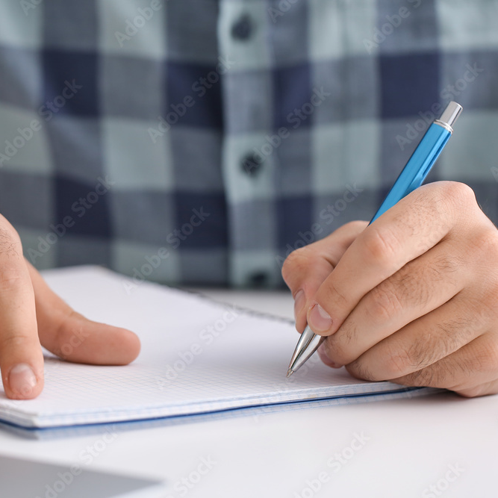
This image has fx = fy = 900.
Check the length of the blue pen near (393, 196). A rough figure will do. Around 14 centimeters
